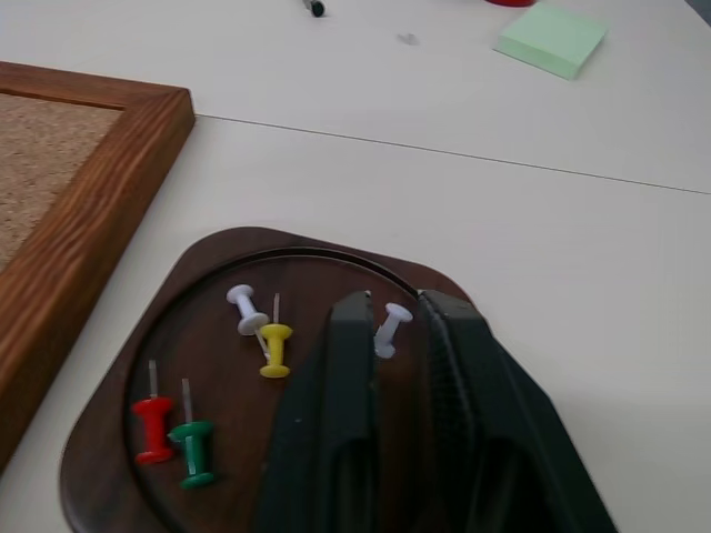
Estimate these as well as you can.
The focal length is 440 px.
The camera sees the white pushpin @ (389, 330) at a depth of 0.12 m.
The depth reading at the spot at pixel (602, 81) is 0.27 m.
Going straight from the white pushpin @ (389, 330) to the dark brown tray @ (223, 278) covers 0.06 m.
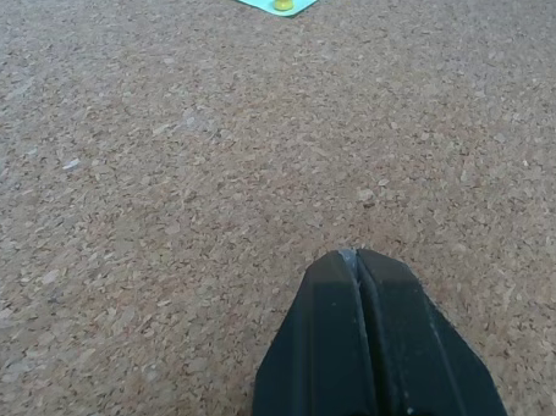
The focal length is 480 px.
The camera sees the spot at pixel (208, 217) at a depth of 0.12 m.
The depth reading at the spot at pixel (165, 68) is 0.16 m.
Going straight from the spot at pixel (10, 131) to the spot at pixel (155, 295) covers 0.07 m.
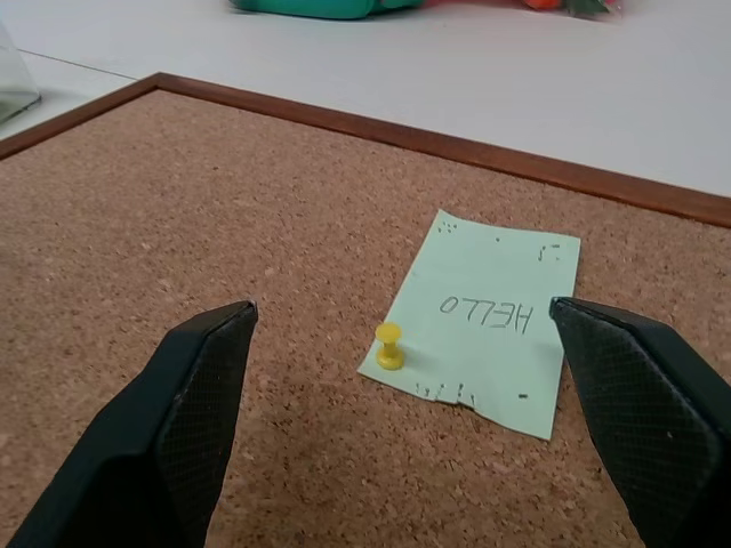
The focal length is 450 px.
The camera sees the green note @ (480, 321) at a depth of 0.13 m.
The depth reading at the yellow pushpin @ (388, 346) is 0.12 m.
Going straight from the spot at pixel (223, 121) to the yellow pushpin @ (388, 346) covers 0.18 m.
